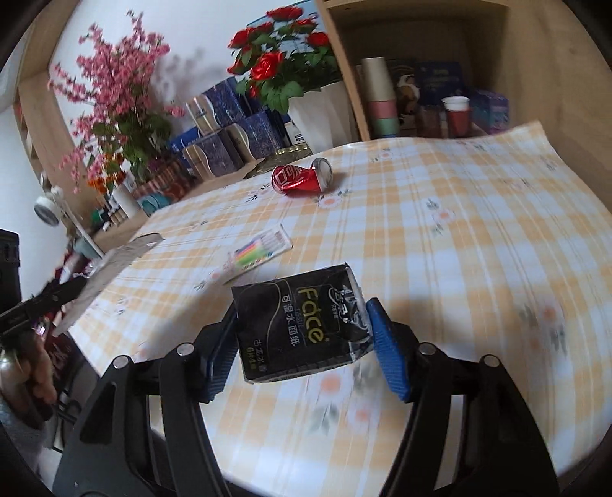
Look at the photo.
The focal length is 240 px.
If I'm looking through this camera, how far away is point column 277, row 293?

approximately 11.1 cm

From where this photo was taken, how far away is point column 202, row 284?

approximately 31.6 cm

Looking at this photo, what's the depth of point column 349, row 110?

approximately 48.6 cm

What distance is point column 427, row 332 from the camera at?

approximately 16.8 cm

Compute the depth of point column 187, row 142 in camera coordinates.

approximately 87.3 cm

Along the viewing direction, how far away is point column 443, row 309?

approximately 17.7 cm

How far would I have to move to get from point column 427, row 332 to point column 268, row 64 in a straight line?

approximately 48.5 cm

